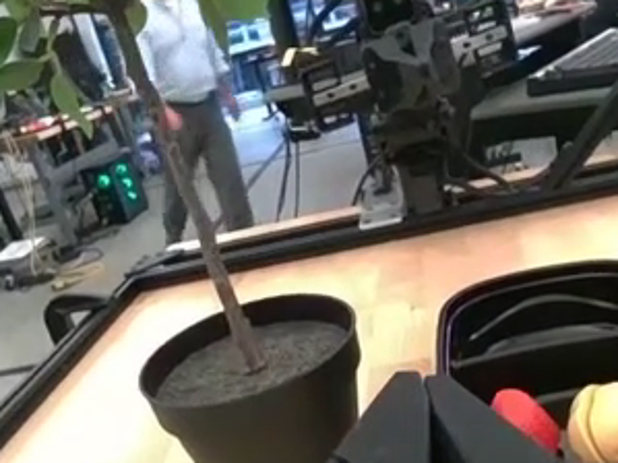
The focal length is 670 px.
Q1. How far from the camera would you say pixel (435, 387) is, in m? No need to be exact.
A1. 0.10 m

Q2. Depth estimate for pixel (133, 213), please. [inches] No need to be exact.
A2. 199 in

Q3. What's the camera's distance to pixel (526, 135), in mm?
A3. 1032 mm

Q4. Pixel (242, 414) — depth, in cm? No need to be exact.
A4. 31 cm

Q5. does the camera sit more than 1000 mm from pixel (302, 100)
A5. no

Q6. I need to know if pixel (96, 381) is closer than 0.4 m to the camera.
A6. no

